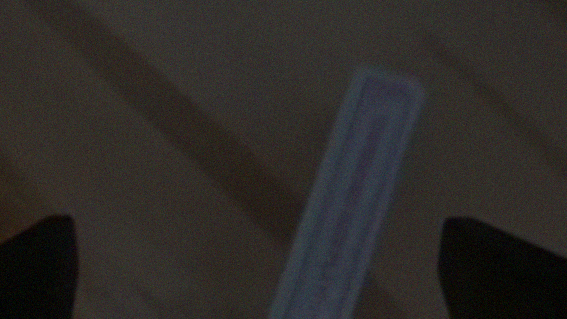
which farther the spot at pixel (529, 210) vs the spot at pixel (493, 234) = spot at pixel (529, 210)
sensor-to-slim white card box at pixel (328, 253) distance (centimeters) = 23.4
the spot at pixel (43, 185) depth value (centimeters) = 23.6
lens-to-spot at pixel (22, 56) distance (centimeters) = 23.9
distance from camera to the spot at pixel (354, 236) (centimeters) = 23.4
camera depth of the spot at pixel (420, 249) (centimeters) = 23.6
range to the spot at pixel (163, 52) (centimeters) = 23.9
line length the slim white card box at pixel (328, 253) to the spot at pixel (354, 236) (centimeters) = 1.0
